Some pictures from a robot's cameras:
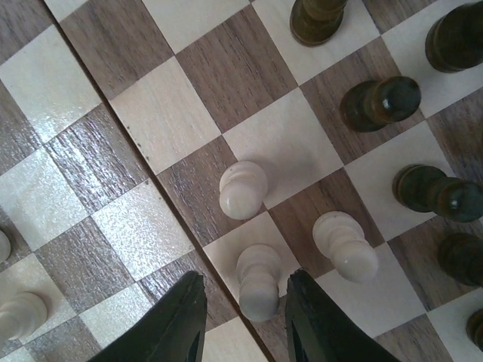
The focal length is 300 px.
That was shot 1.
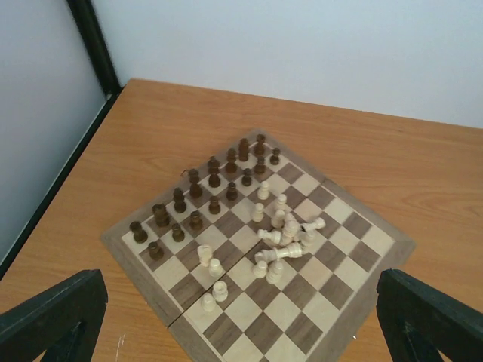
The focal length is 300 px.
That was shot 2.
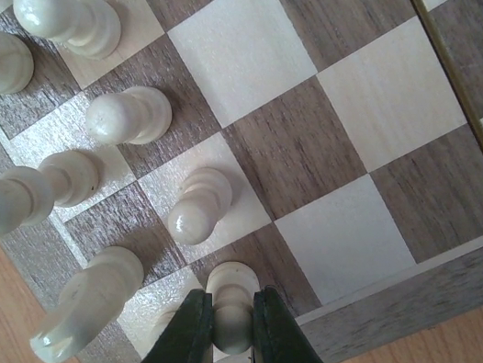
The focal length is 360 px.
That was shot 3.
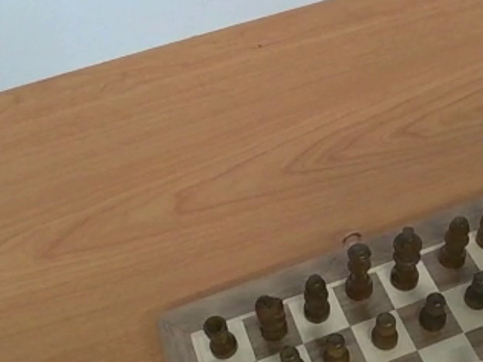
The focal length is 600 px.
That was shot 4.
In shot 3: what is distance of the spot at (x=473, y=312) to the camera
~13.3 centimetres
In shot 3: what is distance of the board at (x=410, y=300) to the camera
~10.7 centimetres
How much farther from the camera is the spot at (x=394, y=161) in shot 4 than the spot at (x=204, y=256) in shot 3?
35.4 centimetres
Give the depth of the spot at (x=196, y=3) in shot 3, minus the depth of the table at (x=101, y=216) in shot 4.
-38.1 centimetres
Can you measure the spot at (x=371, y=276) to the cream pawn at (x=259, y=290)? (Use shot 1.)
~3.0 centimetres
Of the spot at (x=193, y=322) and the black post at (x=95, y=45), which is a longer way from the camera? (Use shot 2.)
The black post at (x=95, y=45)
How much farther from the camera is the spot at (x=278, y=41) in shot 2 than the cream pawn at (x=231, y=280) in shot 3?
38.5 centimetres
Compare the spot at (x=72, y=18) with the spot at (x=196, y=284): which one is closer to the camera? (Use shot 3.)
The spot at (x=72, y=18)
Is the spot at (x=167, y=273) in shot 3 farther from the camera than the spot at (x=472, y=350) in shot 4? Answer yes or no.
No
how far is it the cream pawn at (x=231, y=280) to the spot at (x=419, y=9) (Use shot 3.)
~8.5 centimetres
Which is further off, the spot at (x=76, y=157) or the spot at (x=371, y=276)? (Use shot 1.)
The spot at (x=76, y=157)
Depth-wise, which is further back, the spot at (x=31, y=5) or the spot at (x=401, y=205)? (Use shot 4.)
The spot at (x=31, y=5)
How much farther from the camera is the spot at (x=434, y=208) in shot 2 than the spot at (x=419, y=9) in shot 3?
35.1 centimetres
